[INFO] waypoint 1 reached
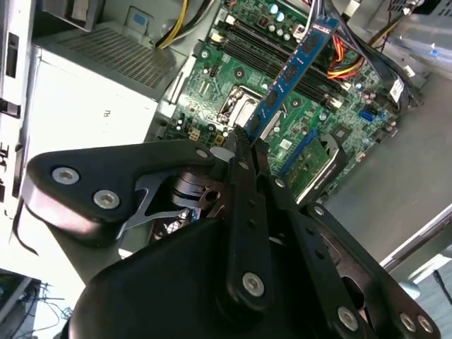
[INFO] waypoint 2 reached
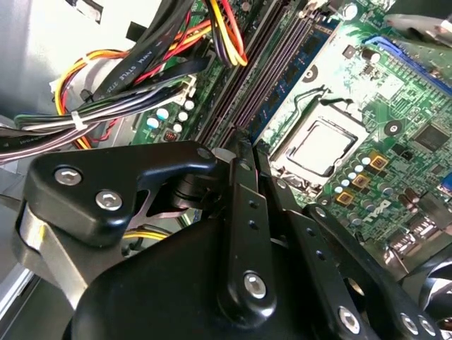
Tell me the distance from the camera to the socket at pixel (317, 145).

Roughly 8 inches.

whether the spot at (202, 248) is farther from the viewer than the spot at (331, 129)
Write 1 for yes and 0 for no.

0

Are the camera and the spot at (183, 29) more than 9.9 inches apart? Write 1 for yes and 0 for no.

0

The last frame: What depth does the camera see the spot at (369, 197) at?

9 inches.

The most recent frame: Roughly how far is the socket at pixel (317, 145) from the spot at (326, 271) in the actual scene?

It comes to 5 inches.

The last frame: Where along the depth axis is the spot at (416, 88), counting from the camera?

It's about 7 inches away.

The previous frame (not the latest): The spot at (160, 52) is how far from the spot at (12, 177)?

Around 7 inches.

